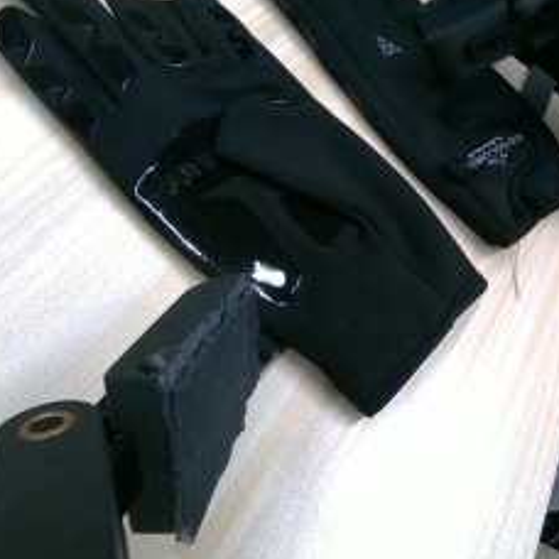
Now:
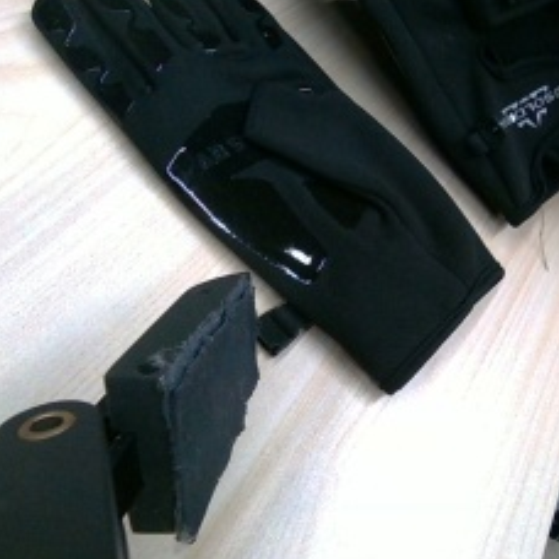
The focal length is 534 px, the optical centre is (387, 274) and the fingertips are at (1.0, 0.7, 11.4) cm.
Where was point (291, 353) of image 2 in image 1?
[266, 377]
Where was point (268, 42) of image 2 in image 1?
[239, 54]
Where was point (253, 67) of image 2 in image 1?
[224, 80]
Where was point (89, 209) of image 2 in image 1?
[53, 235]
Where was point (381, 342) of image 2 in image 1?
[360, 361]
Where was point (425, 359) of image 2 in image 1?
[405, 378]
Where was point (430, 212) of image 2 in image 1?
[410, 226]
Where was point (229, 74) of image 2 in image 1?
[198, 89]
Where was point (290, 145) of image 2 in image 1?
[263, 162]
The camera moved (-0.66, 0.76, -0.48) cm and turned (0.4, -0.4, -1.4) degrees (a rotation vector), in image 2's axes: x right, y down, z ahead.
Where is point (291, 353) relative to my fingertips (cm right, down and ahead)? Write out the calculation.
Match in image 1: (266, 377)
Lens distortion: small
Without the rotation = (266, 377) rotated by (-0.4, 0.4, 1.4) degrees = (267, 378)
Disparity in y = 378 - 353 = 25 px
Pixels from centre = 378 - 274 = 104 px
Depth = (focal length * move down - pixels from centre * move ahead) / disparity = (534 * 0.76 - 104 * (-0.48)) / 25 = (405.84 - (-49.92)) / 25 = 455.76 / 25 = 18.2 cm
Right of the camera = (x - centre x) * depth / focal length = (291 - 387) * 18.2 / 534 = -3.3 cm
Down from the camera = (y - centre y) * depth / focal length = (353 - 274) * 18.2 / 534 = 2.7 cm
Offset = (right, down, depth) - fingertips = (-3.3, 2.7, 18.2) - (1.0, 0.7, 11.4) = (-4.3, 2.0, 6.8) cm
Between the fingers? no
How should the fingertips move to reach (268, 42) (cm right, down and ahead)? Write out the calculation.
Match in image 1: (239, 54)
Lens distortion: small
Without the rotation = (239, 54) rotated by (-0.4, 0.4, 1.4) degrees = (249, 55)
Disparity in x = 249 - 268 = -19 px
Pixels from centre = 249 - 387 = -138 px
Depth = (focal length * move right - pixels from centre * move ahead) / disparity = (534 * (-0.66) - (-138) * (-0.48)) / (-19) = (-352.44 - 66.24) / (-19) = -418.68 / (-19) = 22.0 cm
Right of the camera = (x - centre x) * depth / focal length = (268 - 387) * 22.0 / 534 = -4.9 cm
Down from the camera = (y - centre y) * depth / focal length = (42 - 274) * 22.0 / 534 = -9.6 cm
Offset = (right, down, depth) - fingertips = (-4.9, -9.6, 22.0) - (1.0, 0.7, 11.4) = (-5.9, -10.3, 10.6) cm
Between the fingers? no
